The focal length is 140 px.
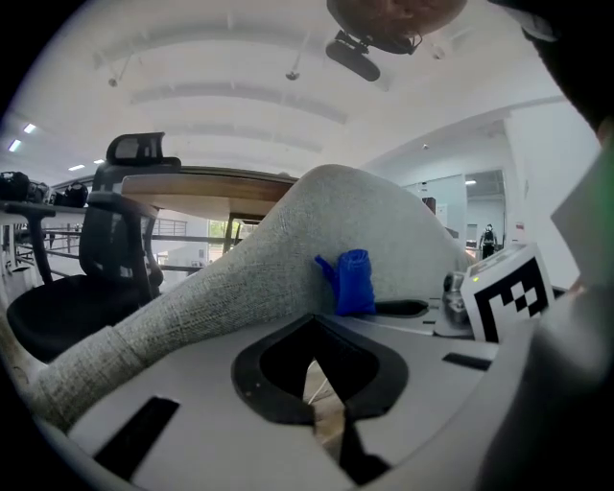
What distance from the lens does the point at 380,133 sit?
2.07 metres

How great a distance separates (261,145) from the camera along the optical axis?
3.90 metres

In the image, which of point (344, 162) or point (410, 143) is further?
point (344, 162)

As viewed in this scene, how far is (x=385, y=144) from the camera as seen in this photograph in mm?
2004

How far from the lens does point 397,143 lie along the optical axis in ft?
5.81

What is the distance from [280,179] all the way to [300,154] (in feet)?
14.73

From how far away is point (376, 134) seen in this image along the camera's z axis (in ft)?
7.07

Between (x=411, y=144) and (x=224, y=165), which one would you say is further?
(x=224, y=165)

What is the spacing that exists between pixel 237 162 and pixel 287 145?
204.4 cm

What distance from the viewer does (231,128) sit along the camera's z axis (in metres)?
3.12

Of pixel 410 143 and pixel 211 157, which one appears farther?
pixel 211 157

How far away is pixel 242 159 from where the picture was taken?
4482 mm

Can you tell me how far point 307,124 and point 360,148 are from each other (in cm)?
169.2

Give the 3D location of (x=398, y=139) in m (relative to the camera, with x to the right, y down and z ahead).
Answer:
(1.373, -1.627, 1.742)

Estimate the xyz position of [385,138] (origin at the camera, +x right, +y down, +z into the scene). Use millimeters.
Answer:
(1289, -1814, 1985)

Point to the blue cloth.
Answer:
[354, 283]

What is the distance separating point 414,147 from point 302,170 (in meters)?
4.35

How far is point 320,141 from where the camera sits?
12.525ft
